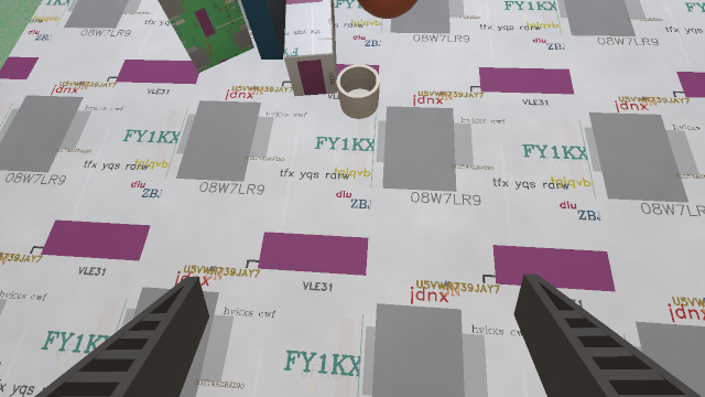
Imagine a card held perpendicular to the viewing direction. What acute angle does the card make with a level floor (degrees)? 26
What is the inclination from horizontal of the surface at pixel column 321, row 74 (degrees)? 90
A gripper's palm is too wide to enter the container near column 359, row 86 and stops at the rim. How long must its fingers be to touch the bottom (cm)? 3
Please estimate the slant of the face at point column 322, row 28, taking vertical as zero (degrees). 90
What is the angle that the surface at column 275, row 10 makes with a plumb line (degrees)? 0
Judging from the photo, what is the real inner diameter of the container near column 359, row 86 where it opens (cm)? 3
